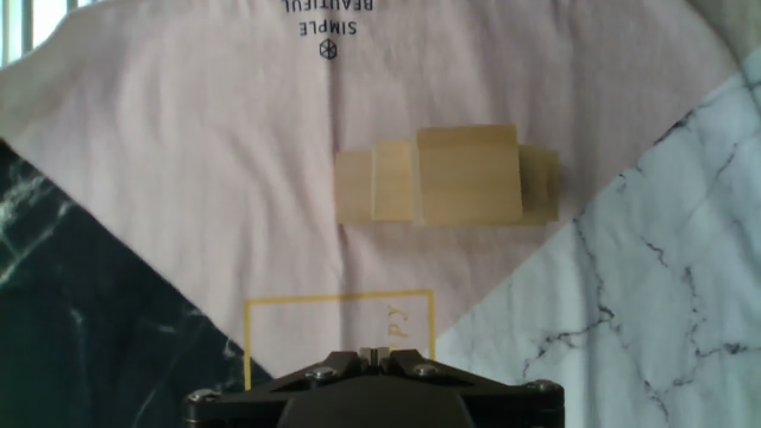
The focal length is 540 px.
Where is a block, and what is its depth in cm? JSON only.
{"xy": [392, 156], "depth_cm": 37.8}
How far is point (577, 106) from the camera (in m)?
0.498
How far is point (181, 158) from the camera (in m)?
0.487
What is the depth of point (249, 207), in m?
0.488
